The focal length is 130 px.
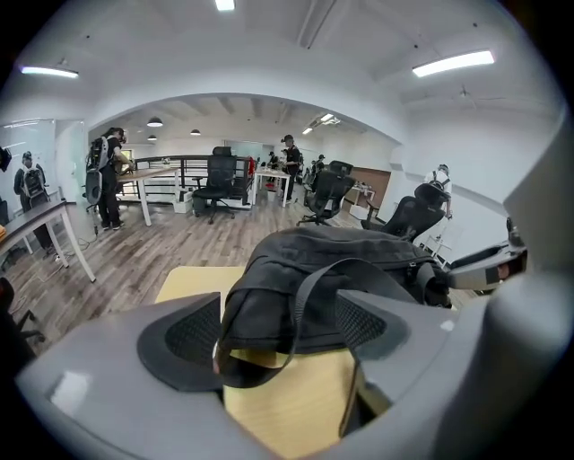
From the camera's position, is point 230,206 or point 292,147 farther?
point 292,147

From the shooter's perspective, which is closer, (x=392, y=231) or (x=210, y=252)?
(x=392, y=231)

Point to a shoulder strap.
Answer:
(302, 299)

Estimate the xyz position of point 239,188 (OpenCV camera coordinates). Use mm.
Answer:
(-913, -822, 2674)

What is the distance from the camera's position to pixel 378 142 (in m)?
3.590

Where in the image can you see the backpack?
(332, 269)

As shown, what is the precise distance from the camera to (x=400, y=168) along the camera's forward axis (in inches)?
108.45

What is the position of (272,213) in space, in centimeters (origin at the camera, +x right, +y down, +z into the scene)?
(-24.3, -29.8, 276.9)

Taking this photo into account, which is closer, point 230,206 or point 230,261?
point 230,261

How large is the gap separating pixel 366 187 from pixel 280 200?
282.0 centimetres

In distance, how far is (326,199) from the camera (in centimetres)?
191.1

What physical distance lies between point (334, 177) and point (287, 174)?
1738 mm

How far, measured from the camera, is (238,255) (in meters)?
1.415

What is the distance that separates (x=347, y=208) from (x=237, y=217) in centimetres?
362.7

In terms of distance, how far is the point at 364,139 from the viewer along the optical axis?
417.2 centimetres

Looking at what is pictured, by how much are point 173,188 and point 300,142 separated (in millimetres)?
5241

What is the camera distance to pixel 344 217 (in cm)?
334.0

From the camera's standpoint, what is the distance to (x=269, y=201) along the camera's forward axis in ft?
11.642

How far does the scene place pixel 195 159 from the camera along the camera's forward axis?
7.215ft
